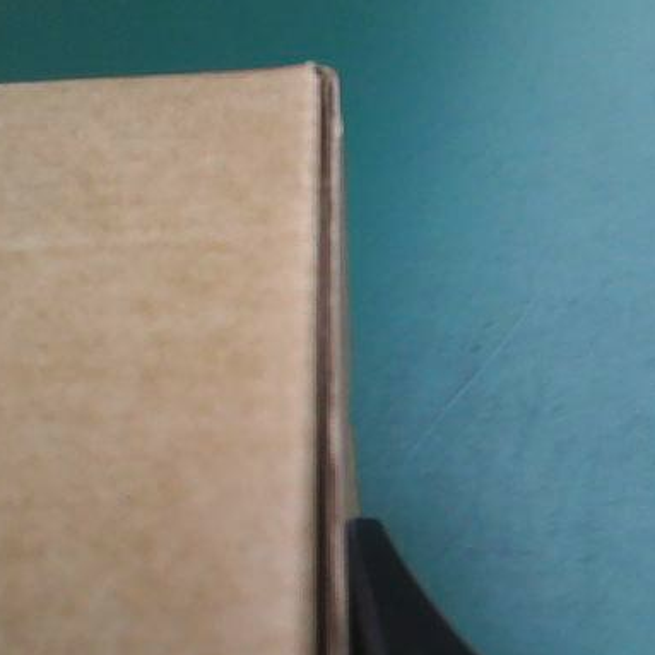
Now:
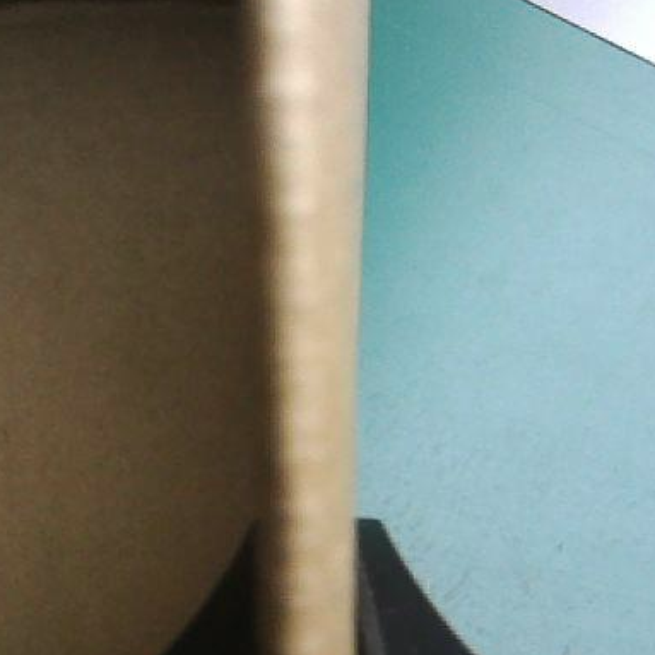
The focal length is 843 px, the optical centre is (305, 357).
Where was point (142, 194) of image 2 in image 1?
out of view
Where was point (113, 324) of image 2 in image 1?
out of view
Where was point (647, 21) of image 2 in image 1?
out of view
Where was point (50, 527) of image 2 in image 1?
out of view
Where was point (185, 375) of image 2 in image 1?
out of view
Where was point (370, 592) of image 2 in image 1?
on the gripper
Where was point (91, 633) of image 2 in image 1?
out of view
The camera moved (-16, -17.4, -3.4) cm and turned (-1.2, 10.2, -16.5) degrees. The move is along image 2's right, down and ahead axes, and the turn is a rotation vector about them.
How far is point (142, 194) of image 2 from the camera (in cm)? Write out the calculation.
In image 1: out of view, so can't triangulate
Estimated depth ≈ 17.9 cm
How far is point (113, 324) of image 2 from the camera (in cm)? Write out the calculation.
In image 1: out of view, so can't triangulate
Estimated depth ≈ 18.3 cm
